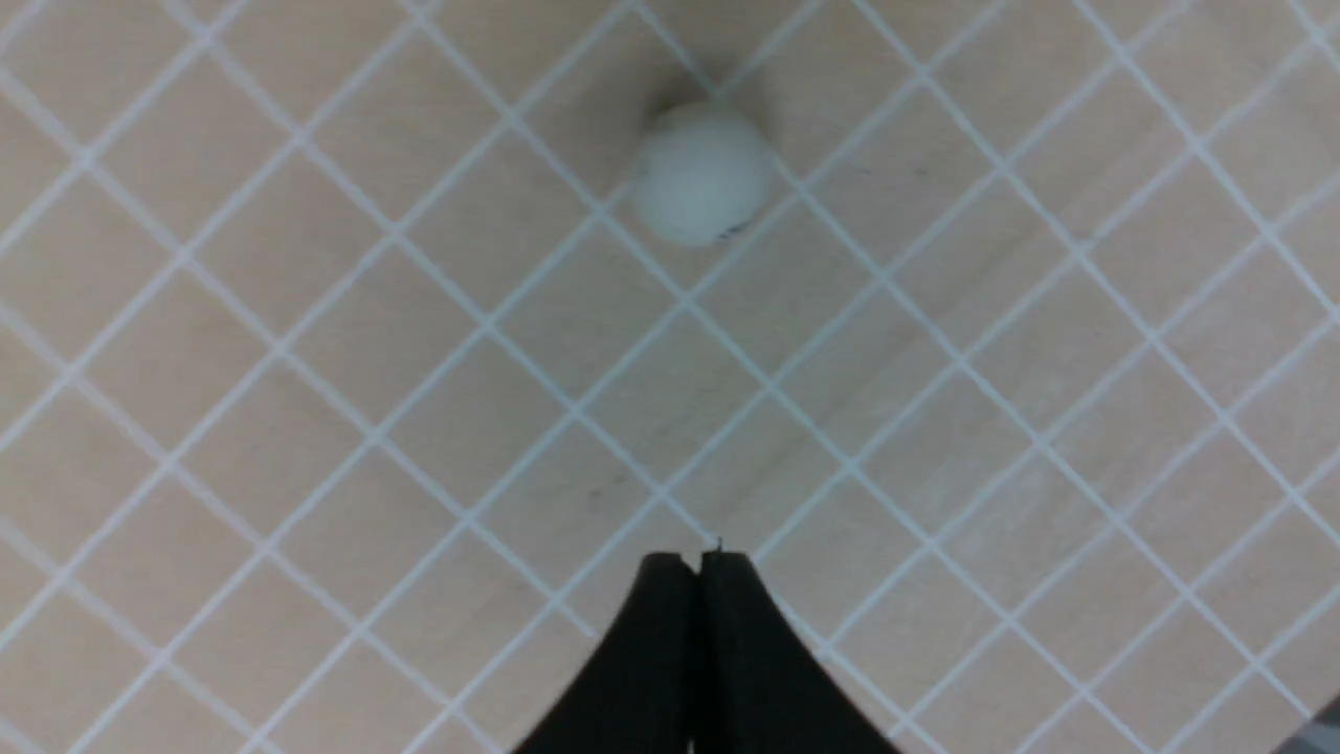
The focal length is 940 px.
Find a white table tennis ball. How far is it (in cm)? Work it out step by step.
Location: (705, 165)
Opposite edges: (691, 246), (715, 102)
Apparent span = √((715 - 691)² + (246 - 102)²) = 146 px
True span ≈ 3.9 cm
Depth = focal length · true span / apparent span = 940 · 3.9 / 146 = 25.1 cm
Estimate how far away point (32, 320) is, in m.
0.277
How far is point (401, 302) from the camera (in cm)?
28.4
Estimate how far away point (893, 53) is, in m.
0.285
